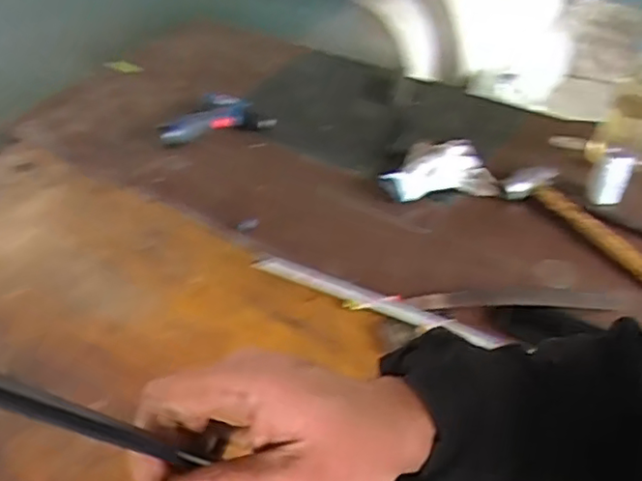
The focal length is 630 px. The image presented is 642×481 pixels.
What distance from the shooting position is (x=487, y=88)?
158.3 centimetres

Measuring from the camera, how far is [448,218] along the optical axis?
114.0 centimetres

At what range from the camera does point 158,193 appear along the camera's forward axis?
1.229 metres

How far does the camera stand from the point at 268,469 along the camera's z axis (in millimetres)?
289

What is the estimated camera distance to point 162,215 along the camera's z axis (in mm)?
1104

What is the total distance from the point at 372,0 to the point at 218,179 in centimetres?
74.8

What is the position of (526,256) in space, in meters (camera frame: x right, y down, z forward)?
(0.343, 0.027, 1.068)

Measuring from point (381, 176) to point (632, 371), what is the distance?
2.602ft

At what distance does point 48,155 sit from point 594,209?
41.19 inches

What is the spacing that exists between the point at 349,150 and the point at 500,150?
0.301 metres

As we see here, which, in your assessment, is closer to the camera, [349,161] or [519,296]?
[519,296]

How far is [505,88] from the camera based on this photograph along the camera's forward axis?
1.638 meters

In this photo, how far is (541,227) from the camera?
1.088m

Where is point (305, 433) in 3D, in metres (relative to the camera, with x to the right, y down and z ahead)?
(-0.008, 0.090, 0.293)

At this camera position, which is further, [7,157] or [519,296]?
[7,157]

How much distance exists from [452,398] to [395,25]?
62.06 inches

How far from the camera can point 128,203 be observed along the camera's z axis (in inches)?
45.02

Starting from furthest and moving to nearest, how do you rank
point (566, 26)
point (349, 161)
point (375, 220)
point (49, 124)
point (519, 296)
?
1. point (566, 26)
2. point (49, 124)
3. point (349, 161)
4. point (375, 220)
5. point (519, 296)

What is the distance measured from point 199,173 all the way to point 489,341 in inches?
24.27

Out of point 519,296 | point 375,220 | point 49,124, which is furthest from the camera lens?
point 49,124

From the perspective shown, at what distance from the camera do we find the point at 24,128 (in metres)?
1.434

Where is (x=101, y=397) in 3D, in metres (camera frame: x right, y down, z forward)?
(-0.312, 0.223, 0.883)

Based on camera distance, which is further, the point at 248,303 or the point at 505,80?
the point at 505,80
